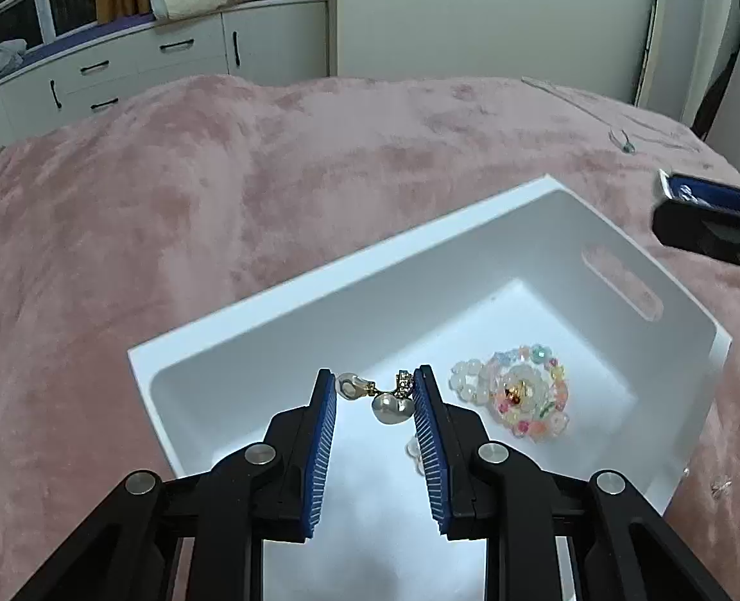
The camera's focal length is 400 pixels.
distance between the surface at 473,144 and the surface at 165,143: 0.35 m
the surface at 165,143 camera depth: 0.34 m
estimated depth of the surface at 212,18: 1.01 m
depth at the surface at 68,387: 0.18 m
